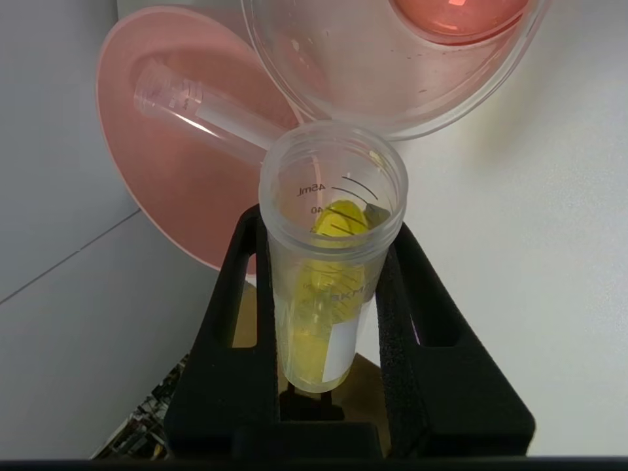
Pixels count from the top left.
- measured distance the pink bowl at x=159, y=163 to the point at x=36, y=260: 16.1 cm
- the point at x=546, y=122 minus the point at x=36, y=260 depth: -13.4 cm
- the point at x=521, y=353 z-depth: 28.7 cm
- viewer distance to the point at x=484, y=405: 6.9 cm
